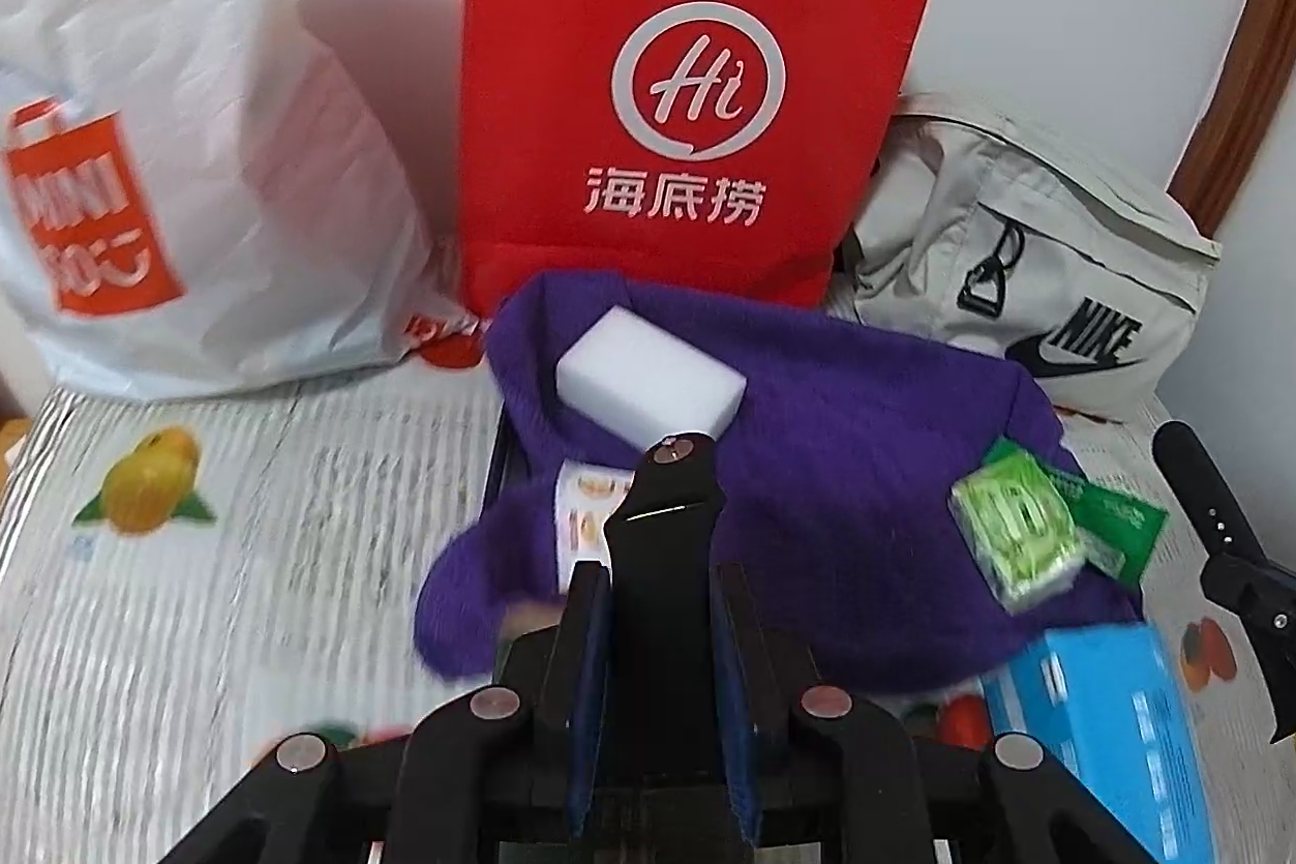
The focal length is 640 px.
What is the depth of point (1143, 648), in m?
0.216
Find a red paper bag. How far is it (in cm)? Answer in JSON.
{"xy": [692, 30], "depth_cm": 25.5}
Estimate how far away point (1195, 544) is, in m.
0.361
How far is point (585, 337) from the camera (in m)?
0.315
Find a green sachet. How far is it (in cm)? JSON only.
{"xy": [1019, 530], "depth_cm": 29.2}
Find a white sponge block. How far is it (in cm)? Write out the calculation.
Pixel: (645, 385)
Edge pixels: (574, 345), (722, 431)
Span in the image = sqrt((722 - 574)^2 + (431 - 345)^2) = 171 px
True span: about 8.3 cm
Distance = focal length * true span / span in the image = 640 * 8.3 / 171 = 31.1 cm
